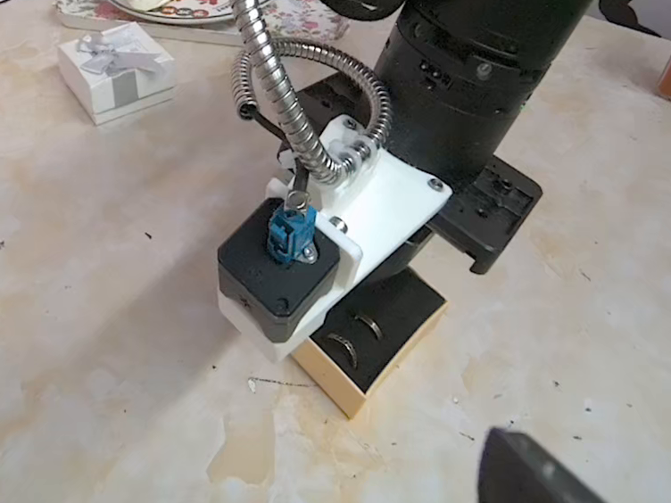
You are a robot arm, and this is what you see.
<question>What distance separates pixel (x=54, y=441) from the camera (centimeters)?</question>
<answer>~28.3 cm</answer>
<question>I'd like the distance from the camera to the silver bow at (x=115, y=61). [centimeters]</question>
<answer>~43.1 cm</answer>
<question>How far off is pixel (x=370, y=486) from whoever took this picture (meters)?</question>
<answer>~0.305 m</answer>
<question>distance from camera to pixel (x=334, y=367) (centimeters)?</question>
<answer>~31.0 cm</answer>
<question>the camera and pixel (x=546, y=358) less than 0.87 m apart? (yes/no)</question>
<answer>yes</answer>
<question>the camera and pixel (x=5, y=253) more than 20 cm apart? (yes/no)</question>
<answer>yes</answer>
